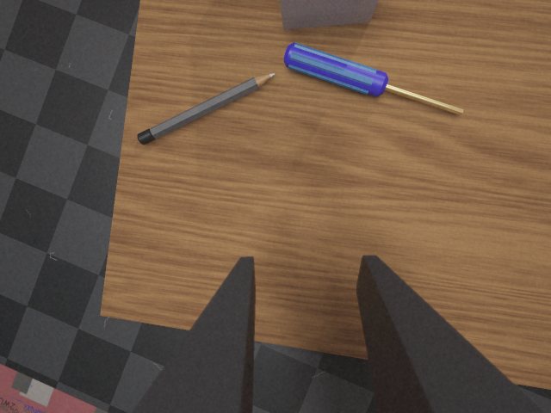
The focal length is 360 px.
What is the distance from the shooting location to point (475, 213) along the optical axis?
253 millimetres

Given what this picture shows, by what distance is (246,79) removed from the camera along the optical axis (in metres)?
0.264

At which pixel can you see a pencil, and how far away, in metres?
(202, 109), 0.258 metres

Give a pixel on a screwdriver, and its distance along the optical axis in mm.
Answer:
[350, 75], 241 mm

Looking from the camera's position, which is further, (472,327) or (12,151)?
(12,151)

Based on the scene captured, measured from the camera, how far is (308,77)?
0.261m

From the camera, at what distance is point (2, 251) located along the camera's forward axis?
0.281 metres

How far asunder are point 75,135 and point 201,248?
0.434 feet

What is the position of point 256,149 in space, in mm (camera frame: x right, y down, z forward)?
(-14, -43, 264)

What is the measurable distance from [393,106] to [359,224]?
0.089 metres

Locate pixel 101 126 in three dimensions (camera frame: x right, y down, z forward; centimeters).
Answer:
(-13.5, -6.2, 27.5)

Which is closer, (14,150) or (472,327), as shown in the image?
(472,327)

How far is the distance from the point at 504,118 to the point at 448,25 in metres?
0.077

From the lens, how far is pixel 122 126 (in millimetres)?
274

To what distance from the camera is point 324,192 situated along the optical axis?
261 millimetres

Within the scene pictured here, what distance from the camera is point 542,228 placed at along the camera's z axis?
0.250 m

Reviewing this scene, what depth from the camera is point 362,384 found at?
10.34 inches

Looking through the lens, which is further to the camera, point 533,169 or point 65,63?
point 65,63

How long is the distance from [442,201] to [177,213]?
0.195m
